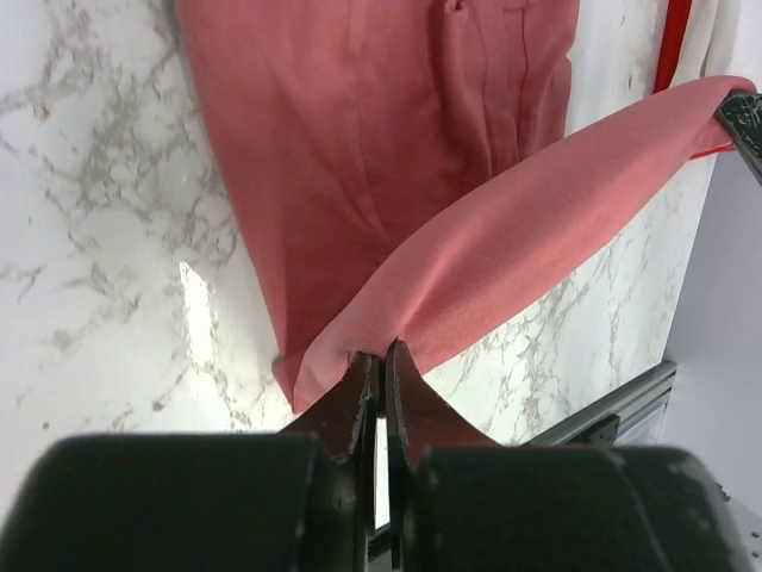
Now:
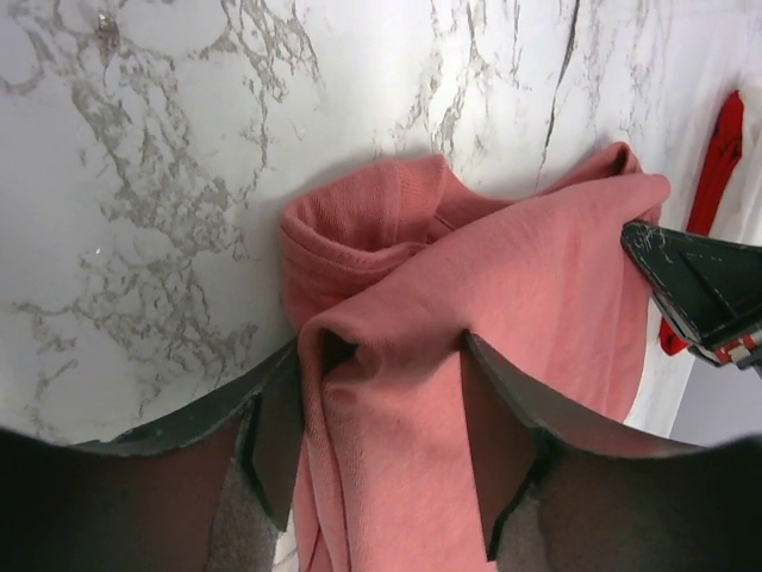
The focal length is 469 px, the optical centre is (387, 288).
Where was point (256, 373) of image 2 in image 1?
on the gripper
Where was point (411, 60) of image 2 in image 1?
out of view
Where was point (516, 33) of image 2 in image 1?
out of view
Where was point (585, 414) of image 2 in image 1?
on the gripper
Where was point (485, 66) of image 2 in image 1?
out of view
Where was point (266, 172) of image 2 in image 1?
out of view
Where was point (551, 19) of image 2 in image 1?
out of view
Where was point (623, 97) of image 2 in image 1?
out of view
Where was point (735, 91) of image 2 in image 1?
out of view
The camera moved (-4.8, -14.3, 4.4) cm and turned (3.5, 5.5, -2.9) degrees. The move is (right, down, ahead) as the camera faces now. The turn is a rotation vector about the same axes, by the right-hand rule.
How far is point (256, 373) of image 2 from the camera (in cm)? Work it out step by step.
Match in image 1: it moves with the camera, so can't triangulate
Estimated depth ~ 10.6 cm
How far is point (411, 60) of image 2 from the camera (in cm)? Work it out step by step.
Match in image 1: out of view, so can't triangulate
Estimated depth ~ 15.1 cm
